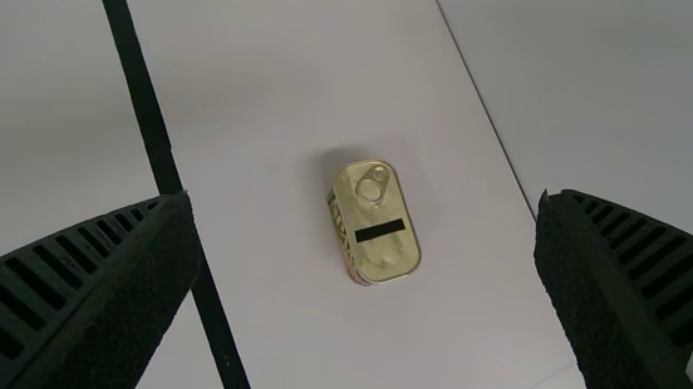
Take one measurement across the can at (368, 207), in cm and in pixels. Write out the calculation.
Physical size ~ 10.0 cm
Edge pixels: (356, 163), (389, 280)
Size in pixels = sqrt((389 - 356)**2 + (280 - 163)**2) = 122 px
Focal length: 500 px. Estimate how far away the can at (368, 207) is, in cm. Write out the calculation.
Depth = focal length * physical size / size in pixels = 500 * 10.0 / 122 = 41.0 cm
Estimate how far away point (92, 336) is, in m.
0.073
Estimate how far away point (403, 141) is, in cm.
48.4
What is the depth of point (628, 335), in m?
0.070
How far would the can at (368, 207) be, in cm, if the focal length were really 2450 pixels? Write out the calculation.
Depth = focal length * physical size / size in pixels = 2450 * 10.0 / 122 = 200.8 cm
